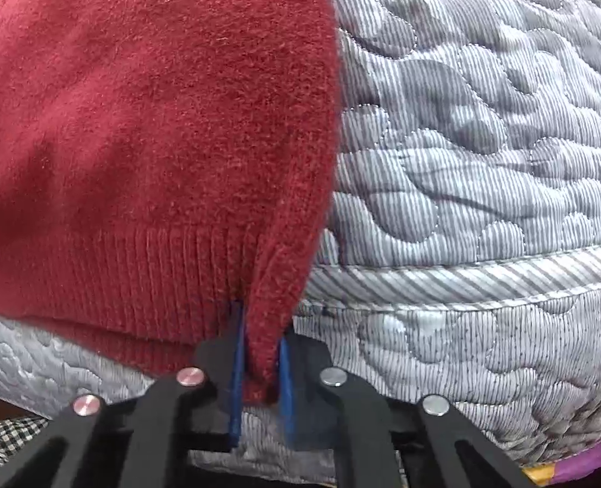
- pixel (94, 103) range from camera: 12 cm.
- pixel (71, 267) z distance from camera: 13 cm.
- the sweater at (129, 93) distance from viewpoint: 11 cm.
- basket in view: NO.
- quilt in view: YES.
